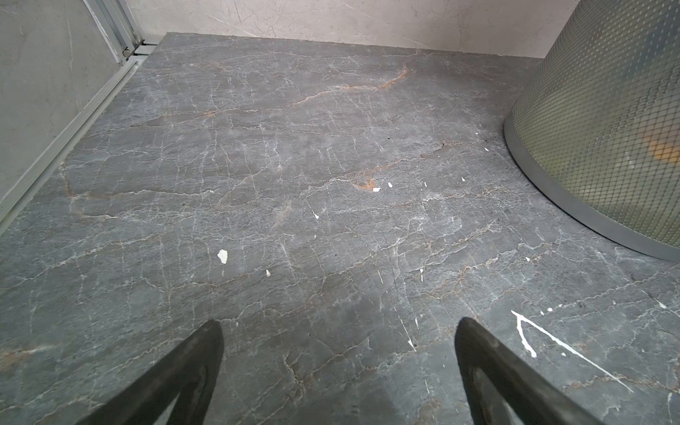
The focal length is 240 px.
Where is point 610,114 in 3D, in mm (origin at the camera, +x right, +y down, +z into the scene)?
(192, -57, 168)

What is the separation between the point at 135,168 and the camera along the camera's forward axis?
20.2cm

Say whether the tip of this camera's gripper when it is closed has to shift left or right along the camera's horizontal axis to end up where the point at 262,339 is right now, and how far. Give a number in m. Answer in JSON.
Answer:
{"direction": "left", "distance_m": 0.045}

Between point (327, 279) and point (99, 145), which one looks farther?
point (99, 145)

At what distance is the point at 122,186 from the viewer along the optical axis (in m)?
0.191

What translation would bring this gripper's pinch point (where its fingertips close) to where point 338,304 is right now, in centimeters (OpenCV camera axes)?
(0.0, 1.1, 6.0)

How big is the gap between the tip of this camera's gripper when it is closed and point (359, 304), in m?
0.063

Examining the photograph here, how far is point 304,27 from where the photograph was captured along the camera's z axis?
372 mm

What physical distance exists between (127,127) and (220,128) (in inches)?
3.38

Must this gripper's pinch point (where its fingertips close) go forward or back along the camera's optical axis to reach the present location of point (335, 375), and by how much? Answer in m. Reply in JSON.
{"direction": "forward", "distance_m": 0.039}

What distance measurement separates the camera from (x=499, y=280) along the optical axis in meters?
0.172

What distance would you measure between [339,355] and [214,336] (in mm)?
76

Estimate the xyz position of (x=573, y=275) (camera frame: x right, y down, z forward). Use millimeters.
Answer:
(176, 53, 179)

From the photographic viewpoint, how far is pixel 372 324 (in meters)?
0.149

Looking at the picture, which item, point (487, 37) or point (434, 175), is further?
point (487, 37)

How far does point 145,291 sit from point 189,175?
0.091 m

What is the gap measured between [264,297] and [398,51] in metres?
0.373

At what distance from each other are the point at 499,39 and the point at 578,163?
31.4cm

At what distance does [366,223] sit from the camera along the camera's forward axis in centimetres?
19.0

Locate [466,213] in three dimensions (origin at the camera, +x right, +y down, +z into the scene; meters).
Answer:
(0.108, 0.010, 0.203)

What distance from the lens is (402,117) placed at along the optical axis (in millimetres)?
273

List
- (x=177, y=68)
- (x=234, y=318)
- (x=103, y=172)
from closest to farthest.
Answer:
(x=234, y=318) < (x=103, y=172) < (x=177, y=68)

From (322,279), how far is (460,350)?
9.1 centimetres

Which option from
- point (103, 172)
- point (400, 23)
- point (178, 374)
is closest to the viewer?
point (178, 374)

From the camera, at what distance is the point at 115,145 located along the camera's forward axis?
0.214 metres

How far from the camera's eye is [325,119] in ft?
0.850
